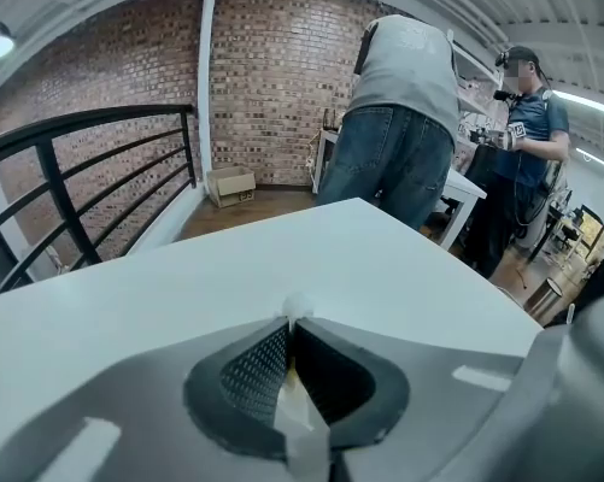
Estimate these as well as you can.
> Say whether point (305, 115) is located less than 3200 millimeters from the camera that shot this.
yes
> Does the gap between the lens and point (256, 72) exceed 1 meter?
yes
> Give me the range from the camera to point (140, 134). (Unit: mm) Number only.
1433
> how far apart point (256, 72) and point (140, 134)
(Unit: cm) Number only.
146.7
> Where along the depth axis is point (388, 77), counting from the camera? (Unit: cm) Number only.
35.1
